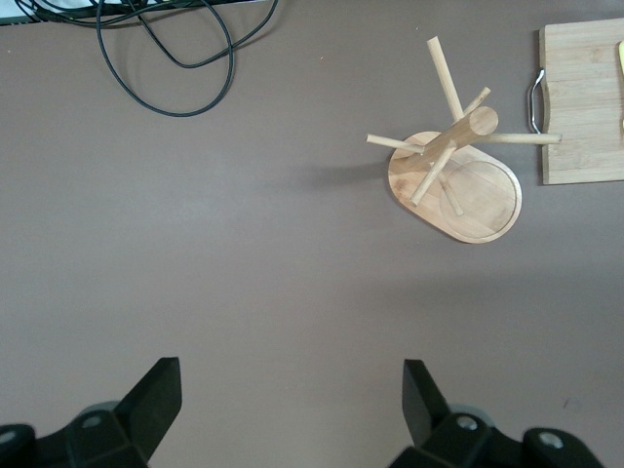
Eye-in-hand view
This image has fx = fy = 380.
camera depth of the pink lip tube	Not visible.
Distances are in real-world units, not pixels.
spatial distance pixel 594,378 to pixel 443,108	50.2cm.
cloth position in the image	Not in the image.
camera-to-wooden rack distance	59.1cm.
wooden cutting board (x, y)	585,106
